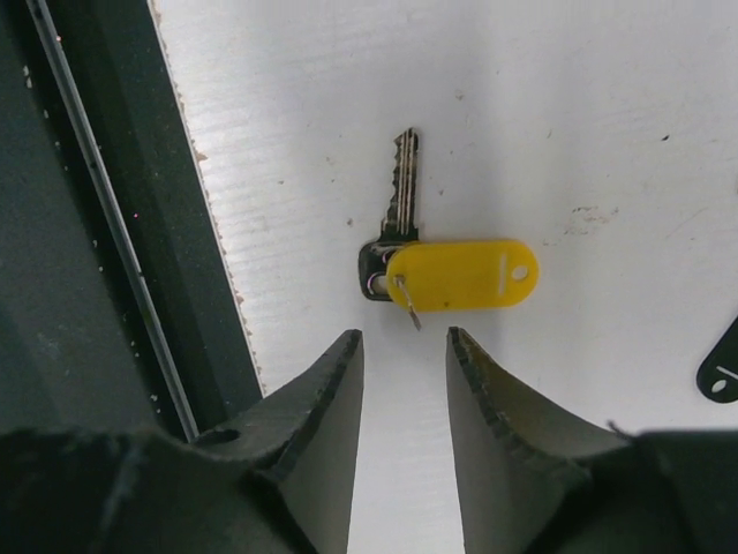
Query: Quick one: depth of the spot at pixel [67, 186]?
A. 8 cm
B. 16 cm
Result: B.
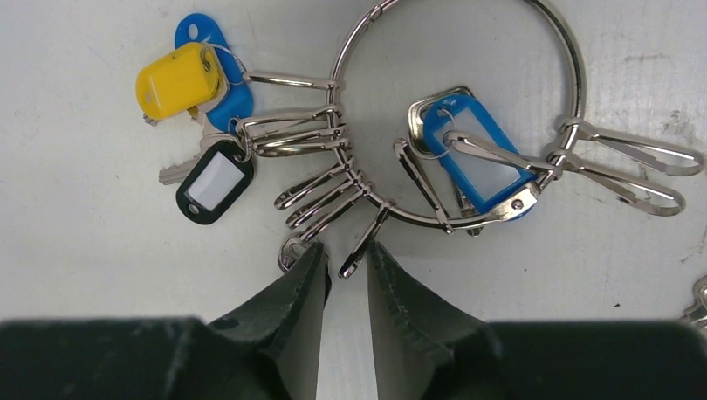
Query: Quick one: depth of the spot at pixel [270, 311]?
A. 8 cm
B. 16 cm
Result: A.
